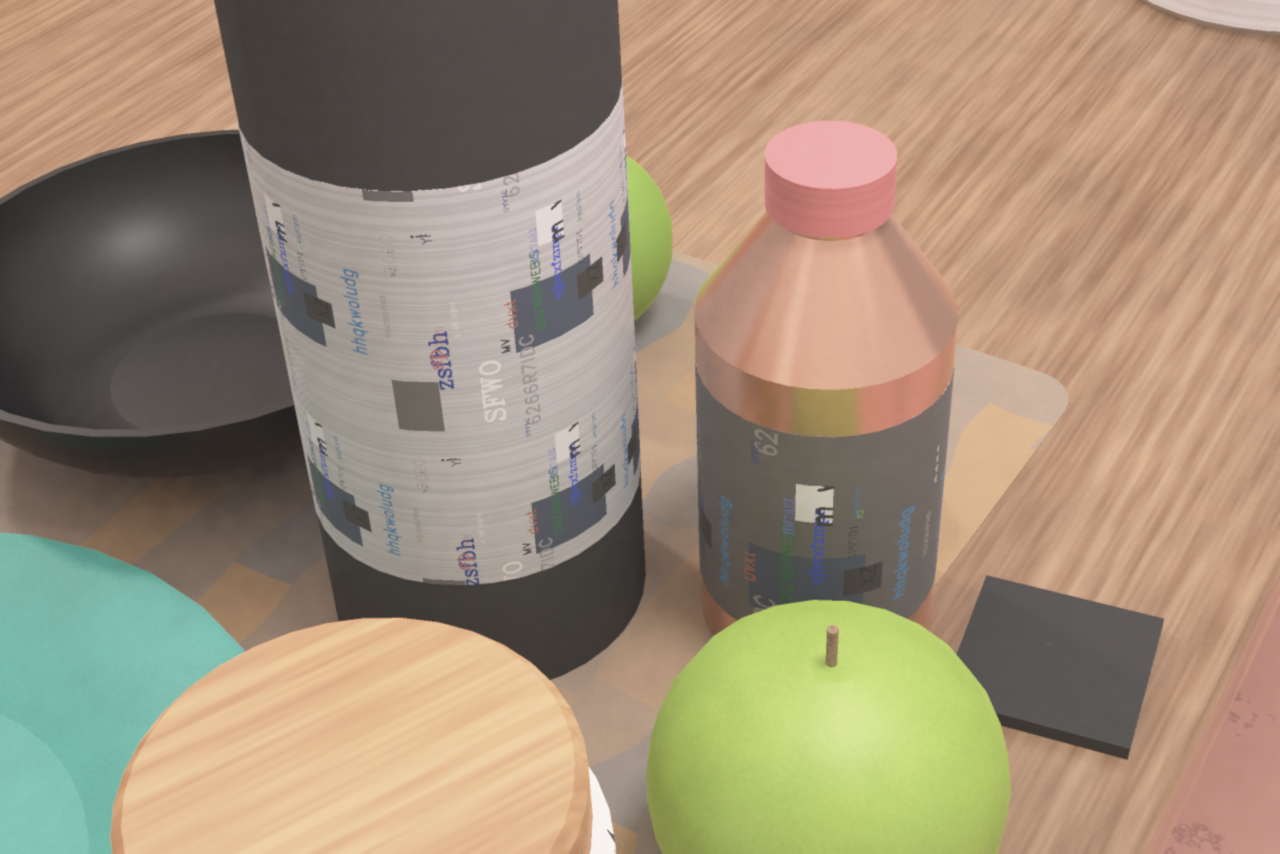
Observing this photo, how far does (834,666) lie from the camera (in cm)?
38.1

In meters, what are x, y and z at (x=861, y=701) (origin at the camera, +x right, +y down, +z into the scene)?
(0.046, 0.057, 0.375)

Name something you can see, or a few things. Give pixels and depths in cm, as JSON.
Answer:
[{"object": "bowl", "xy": [142, 315], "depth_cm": 61.2}]

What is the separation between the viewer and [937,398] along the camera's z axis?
1.422 feet

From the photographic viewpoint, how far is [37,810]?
1.474ft

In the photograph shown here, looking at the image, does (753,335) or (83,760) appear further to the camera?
(83,760)

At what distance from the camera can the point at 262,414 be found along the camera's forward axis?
50.1 cm

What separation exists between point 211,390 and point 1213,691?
31.6 centimetres

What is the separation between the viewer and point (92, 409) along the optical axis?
573 millimetres

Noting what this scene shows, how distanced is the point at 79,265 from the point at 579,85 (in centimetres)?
28.6

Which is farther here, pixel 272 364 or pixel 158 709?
pixel 272 364

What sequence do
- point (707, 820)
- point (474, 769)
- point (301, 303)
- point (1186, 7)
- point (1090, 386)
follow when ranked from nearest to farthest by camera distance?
point (474, 769), point (707, 820), point (301, 303), point (1090, 386), point (1186, 7)

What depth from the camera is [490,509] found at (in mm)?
439

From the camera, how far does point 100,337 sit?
0.602 meters

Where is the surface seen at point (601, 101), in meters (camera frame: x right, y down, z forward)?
(-0.008, -0.071, 0.397)

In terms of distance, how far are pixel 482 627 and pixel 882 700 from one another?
0.415ft

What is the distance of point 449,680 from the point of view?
0.288 m
